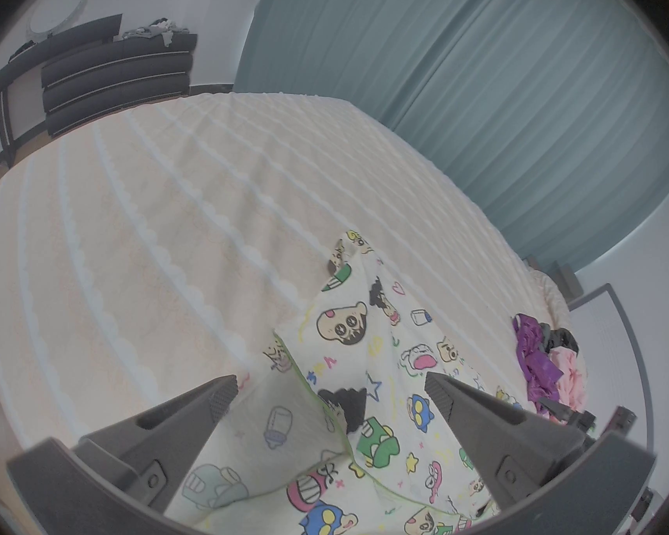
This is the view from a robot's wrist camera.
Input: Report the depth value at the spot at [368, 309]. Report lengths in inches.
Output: Maybe 8.6 in.
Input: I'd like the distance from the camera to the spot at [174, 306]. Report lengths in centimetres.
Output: The camera is 14.6 cm from the spot at [174, 306].
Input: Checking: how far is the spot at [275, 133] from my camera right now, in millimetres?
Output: I'd estimate 389 mm.
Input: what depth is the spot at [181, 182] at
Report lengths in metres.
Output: Close to 0.217 m.
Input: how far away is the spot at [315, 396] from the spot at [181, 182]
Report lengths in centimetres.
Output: About 29.9 cm.
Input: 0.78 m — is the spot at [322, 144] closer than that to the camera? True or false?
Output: True.
